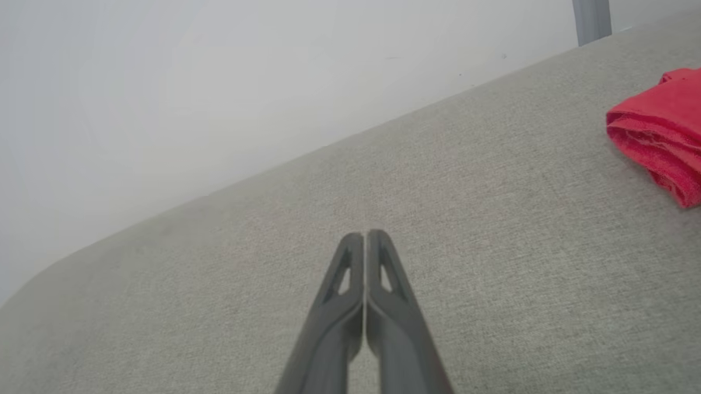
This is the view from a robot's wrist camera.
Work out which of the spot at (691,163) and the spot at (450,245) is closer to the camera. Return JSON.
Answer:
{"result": "spot at (691,163)"}
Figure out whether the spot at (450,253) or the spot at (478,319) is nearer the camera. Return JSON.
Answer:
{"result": "spot at (478,319)"}
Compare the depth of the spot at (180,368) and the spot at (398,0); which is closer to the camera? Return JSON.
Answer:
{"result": "spot at (180,368)"}
